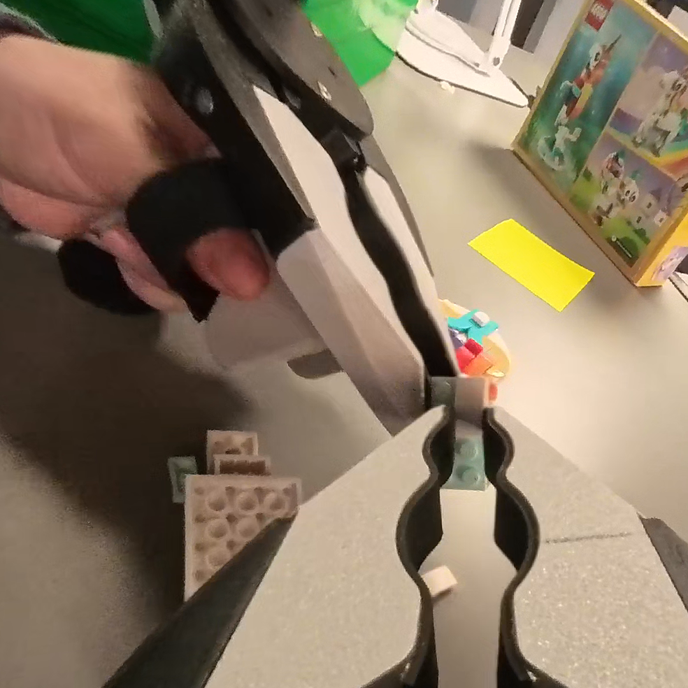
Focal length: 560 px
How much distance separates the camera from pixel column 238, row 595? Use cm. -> 8.1 cm
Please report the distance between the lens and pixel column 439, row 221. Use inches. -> 15.8 in
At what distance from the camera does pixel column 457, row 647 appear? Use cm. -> 17.1 cm
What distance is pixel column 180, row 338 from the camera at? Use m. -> 0.248 m
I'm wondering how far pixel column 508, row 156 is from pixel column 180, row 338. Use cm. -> 40.0 cm
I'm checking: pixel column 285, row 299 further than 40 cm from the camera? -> Nope
